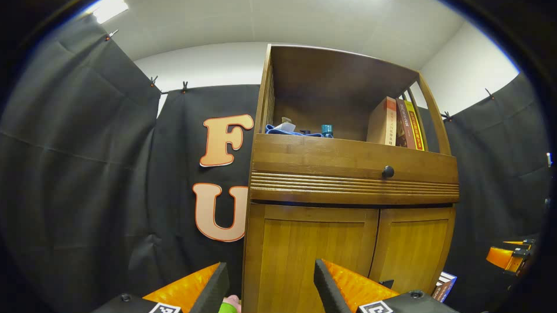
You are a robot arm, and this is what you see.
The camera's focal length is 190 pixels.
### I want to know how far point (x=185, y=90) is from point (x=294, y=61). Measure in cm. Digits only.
80.1

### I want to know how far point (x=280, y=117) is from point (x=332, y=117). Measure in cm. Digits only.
23.8

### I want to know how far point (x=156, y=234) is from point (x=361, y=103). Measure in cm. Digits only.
127.5

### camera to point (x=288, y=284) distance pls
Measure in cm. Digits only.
30.1

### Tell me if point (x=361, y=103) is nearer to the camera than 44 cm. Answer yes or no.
No

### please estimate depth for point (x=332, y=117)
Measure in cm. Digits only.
83.1

